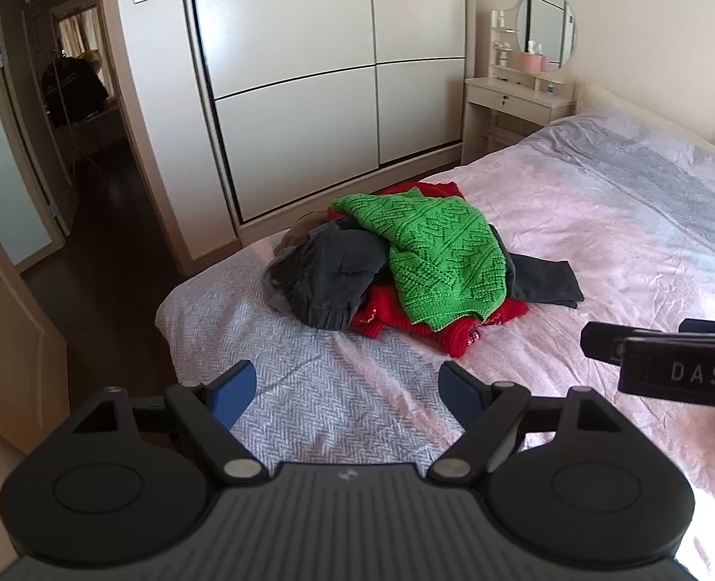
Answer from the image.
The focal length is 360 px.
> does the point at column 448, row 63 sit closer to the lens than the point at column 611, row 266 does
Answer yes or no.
no
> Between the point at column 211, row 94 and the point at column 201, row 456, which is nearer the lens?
the point at column 201, row 456
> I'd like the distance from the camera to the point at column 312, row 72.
1.40 meters
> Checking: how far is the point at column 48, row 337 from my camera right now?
1.15 meters
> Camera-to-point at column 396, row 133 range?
1.87 meters
